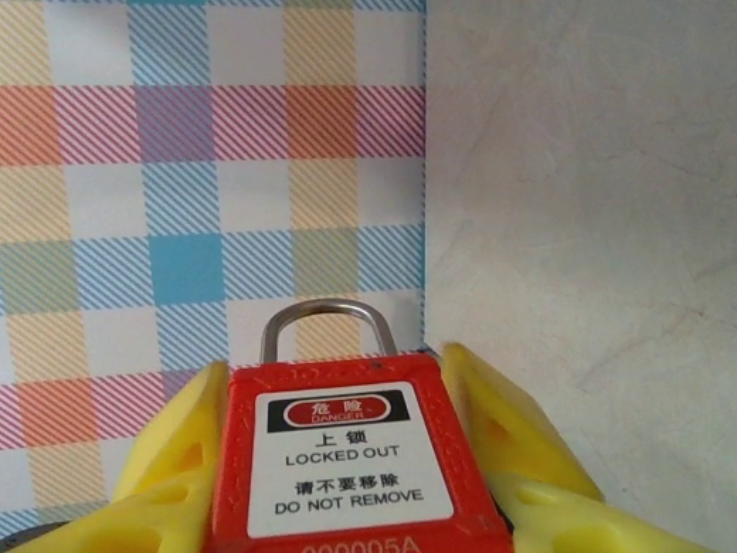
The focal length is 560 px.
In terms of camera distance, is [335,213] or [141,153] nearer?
[141,153]

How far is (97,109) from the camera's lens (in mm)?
627

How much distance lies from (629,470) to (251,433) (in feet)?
1.092

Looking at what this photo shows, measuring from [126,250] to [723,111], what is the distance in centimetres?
60.6

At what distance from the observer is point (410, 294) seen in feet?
2.493

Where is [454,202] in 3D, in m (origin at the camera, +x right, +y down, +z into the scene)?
(0.091, -0.079, 0.601)

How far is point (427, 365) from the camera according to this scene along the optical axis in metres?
0.101

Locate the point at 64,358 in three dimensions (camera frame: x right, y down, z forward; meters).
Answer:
(-0.377, 0.101, 0.668)

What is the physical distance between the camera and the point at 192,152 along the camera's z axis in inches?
26.00

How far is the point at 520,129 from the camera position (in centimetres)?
45.6

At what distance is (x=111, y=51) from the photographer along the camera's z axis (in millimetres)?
621

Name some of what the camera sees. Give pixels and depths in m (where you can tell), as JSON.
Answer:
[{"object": "red padlock", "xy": [364, 495], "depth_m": 0.074}, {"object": "shackle", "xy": [326, 305]}]

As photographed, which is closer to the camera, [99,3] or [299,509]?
[299,509]

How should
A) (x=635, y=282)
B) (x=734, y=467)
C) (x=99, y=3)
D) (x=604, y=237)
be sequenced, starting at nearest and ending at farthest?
(x=734, y=467), (x=635, y=282), (x=604, y=237), (x=99, y=3)

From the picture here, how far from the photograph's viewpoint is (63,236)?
64.3 centimetres

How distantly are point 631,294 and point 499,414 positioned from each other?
274mm

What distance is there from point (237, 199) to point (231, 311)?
142 millimetres

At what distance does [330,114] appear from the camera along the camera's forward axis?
27.22 inches
